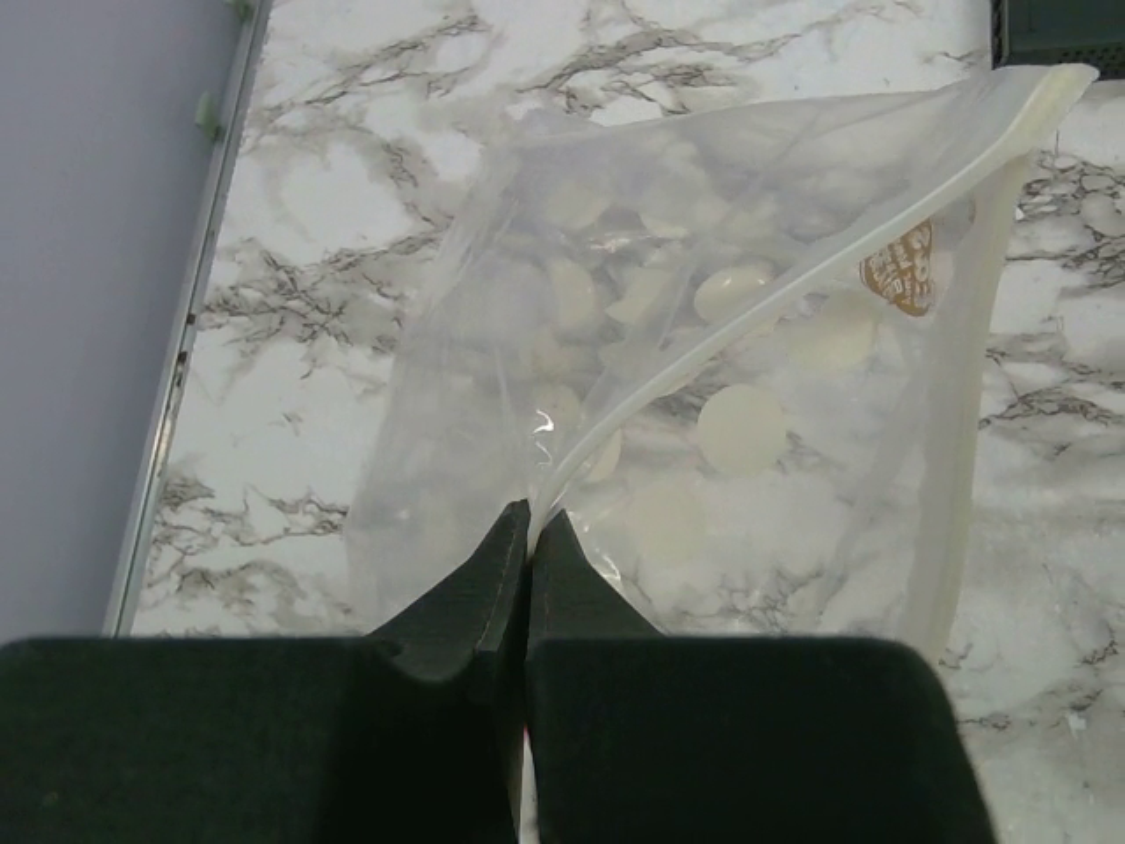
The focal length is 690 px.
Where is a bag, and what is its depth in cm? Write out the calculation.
Pixel: (670, 320)
Endpoints: (408, 326), (982, 360)
Span in pixels = √((982 − 408)² + (360 − 326)²) = 575 px
True span ≈ 29.2 cm
Depth = focal length × true span ÷ span in pixels = 690 × 29.2 ÷ 575 = 35.0 cm
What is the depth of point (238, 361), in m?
0.425
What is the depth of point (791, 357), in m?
0.322
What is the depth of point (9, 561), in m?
0.395
